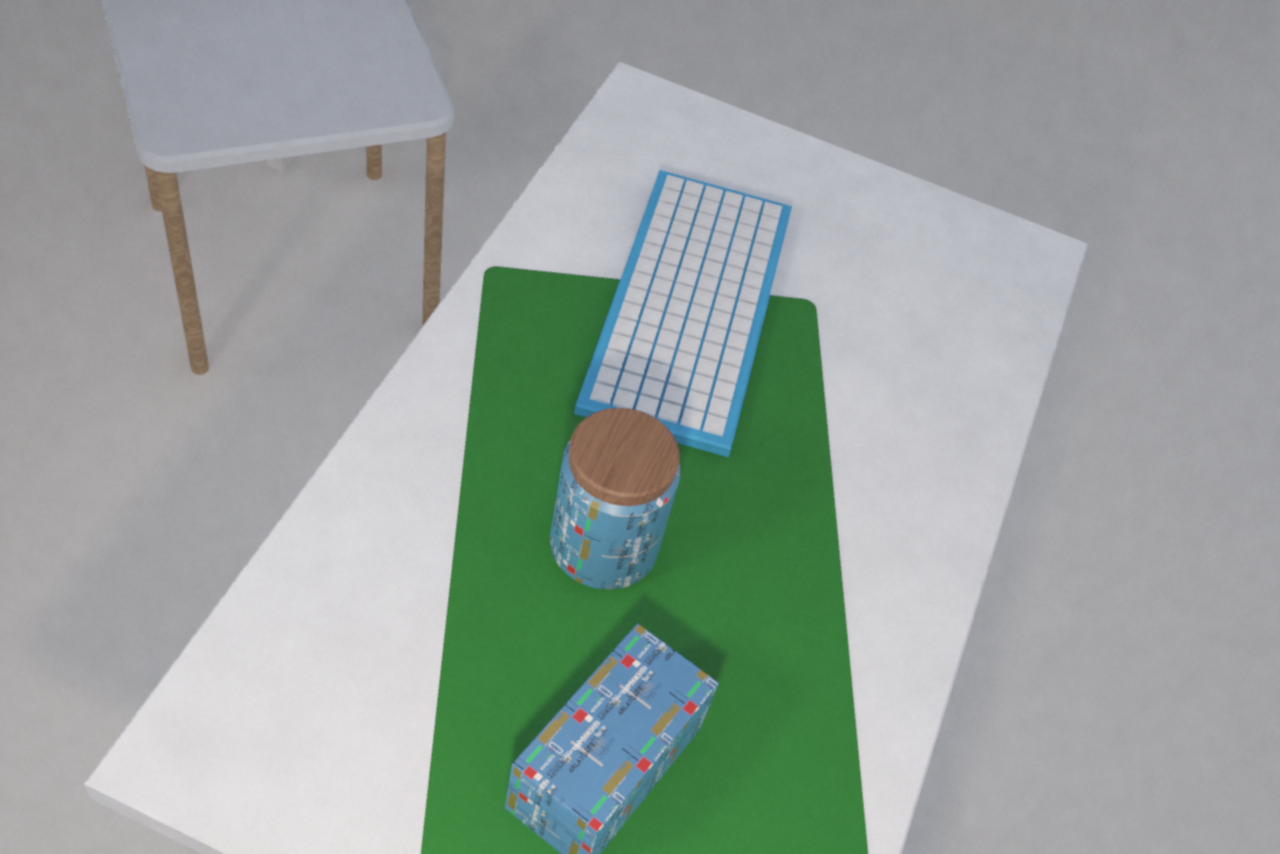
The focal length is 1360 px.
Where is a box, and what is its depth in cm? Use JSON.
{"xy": [609, 745], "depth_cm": 86.1}
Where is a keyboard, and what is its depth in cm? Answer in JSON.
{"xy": [689, 311], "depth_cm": 117.8}
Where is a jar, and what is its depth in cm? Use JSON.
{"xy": [614, 497], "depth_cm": 91.9}
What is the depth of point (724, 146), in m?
1.339
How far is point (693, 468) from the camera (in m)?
1.093
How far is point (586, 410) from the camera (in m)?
1.100
